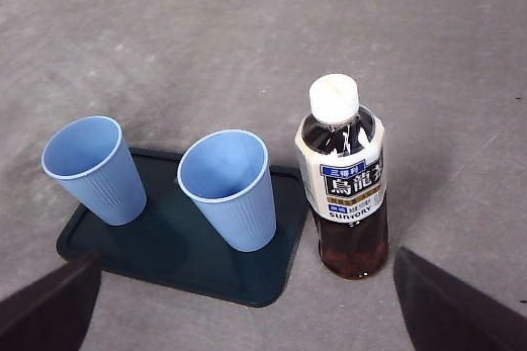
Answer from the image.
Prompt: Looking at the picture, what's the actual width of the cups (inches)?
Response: 3.1 inches, roughly.

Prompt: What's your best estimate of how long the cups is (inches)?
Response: It's about 4.7 inches long.

